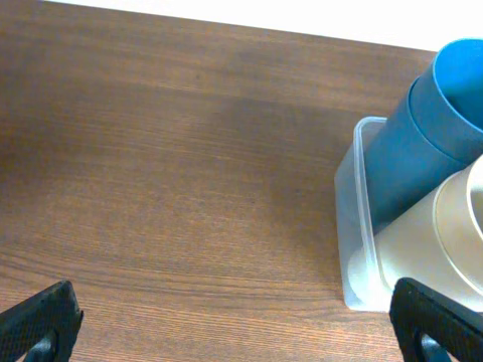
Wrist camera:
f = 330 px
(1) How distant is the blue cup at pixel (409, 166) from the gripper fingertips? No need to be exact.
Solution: about 217 mm
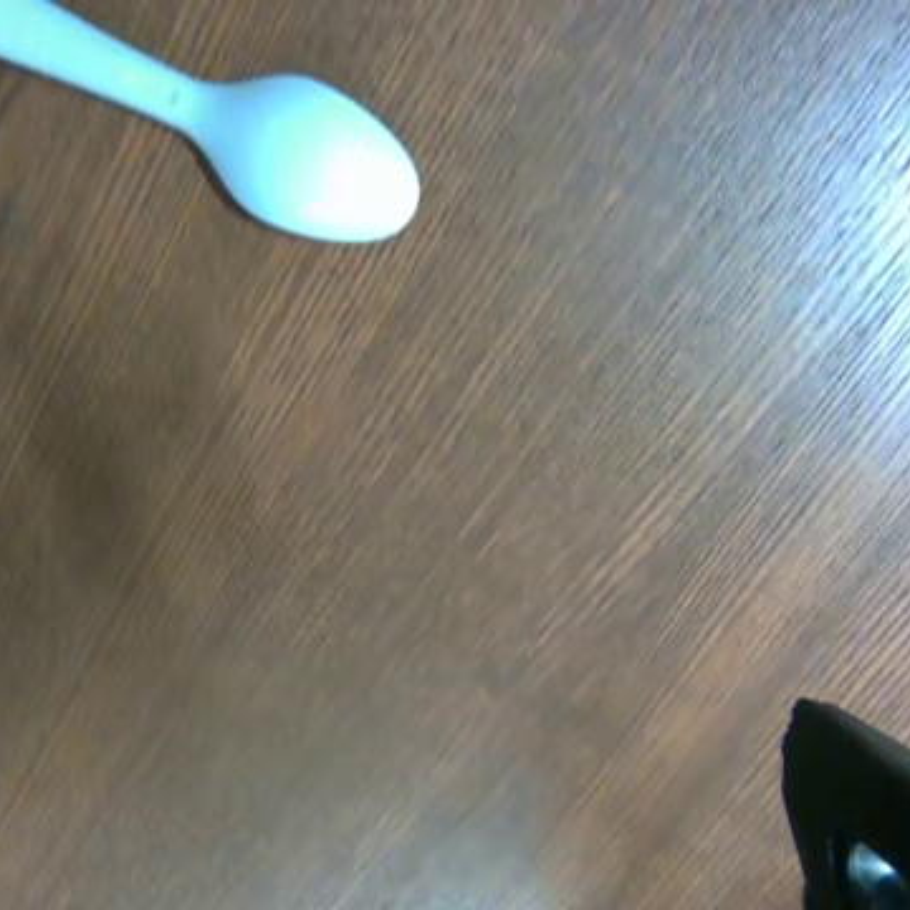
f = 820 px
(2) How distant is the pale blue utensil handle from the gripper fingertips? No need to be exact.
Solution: about 177 mm
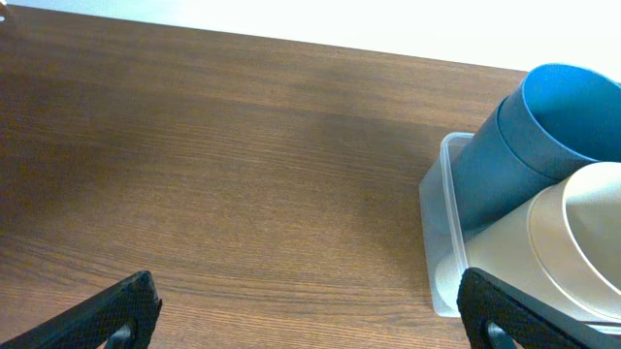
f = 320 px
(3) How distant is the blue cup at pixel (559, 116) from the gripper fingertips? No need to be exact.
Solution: about 282 mm
